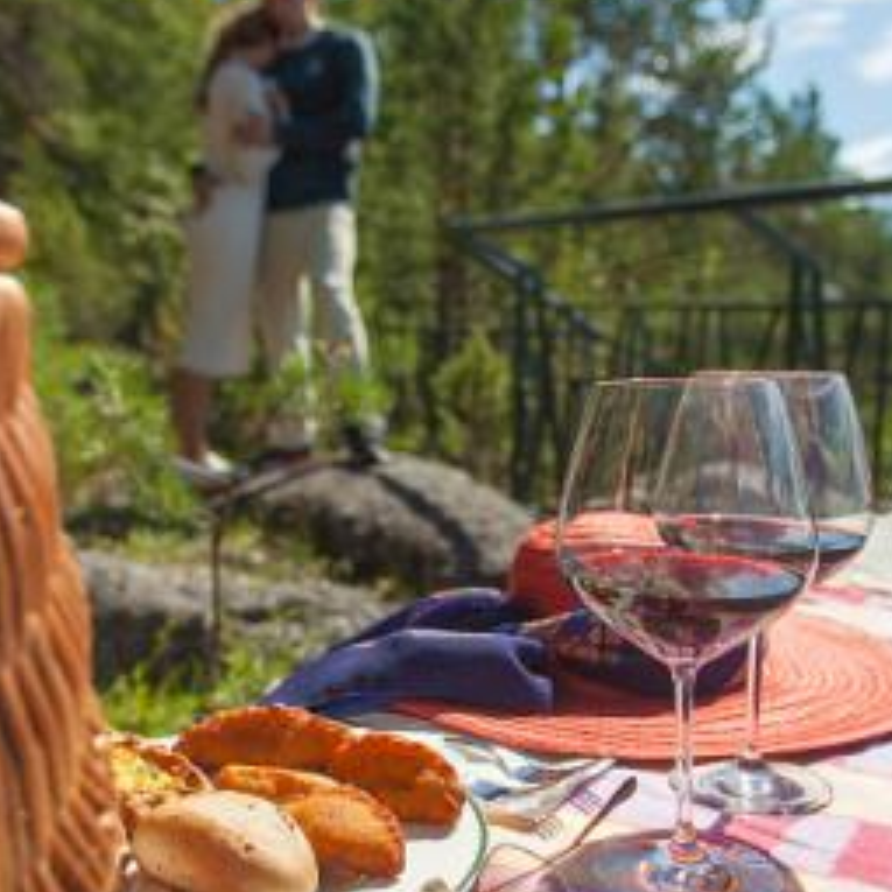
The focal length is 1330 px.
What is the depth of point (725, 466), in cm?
60.1
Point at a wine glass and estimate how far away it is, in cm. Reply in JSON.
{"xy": [687, 589], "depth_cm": 56.6}
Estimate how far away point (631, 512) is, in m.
0.615
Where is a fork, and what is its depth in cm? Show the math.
Position in the image: (515, 767)
Endpoints: (446, 750), (610, 764)
Span in pixels = √((610 − 446)² + (764 − 750)²) = 165 px
Real span ≈ 8.3 cm
Distance = focal length × real span / span in pixels = 1330 × 8.3 / 165 = 66.9 cm
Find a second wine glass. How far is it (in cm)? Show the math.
Position in the image: (830, 557)
Endpoints: (760, 813), (837, 376)
Span in pixels = √((837 − 760)² + (813 − 376)²) = 444 px
Real span ≈ 21.7 cm
Distance = focal length × real span / span in pixels = 1330 × 21.7 / 444 = 65.0 cm
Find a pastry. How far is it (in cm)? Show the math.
Position in the image: (229, 851)
Endpoints: (134, 827), (313, 876)
Span in pixels = √((313 − 134)² + (876 − 827)²) = 186 px
Real span ≈ 7.1 cm
Distance = focal length × real span / span in pixels = 1330 × 7.1 / 186 = 50.8 cm
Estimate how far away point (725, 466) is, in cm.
60.1
